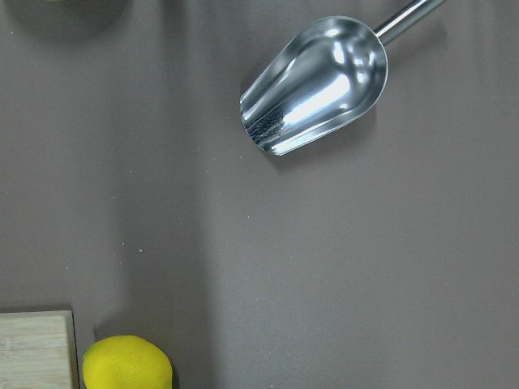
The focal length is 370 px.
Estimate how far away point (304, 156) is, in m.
0.390
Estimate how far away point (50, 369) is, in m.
0.382
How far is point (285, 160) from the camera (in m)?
0.390
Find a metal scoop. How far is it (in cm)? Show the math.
Pixel: (316, 85)
Endpoints: (312, 24), (374, 104)
Apparent size = sqrt((374 - 312)^2 + (104 - 24)^2) = 101 px
True size: about 9.6 cm
Distance = focal length * true size / apparent size = 370 * 9.6 / 101 = 35.2 cm
